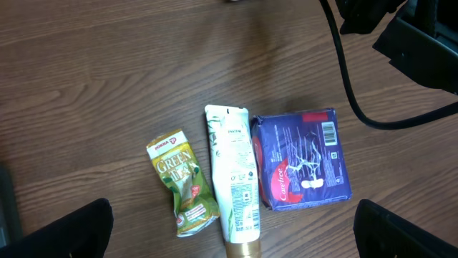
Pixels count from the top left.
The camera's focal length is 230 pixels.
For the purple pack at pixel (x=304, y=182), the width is 117mm.
